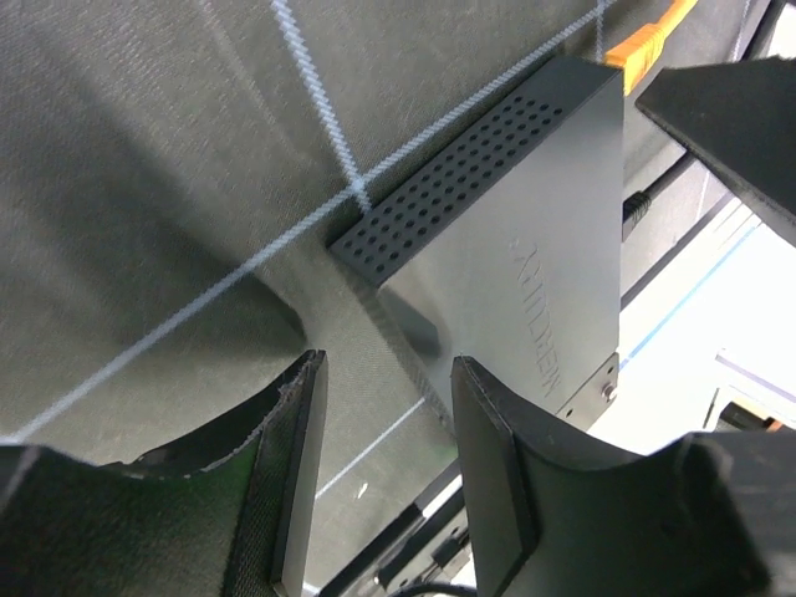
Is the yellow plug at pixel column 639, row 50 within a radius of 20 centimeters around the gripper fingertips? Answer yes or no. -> yes
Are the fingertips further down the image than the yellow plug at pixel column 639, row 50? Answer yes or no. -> yes
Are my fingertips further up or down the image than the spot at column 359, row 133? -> down
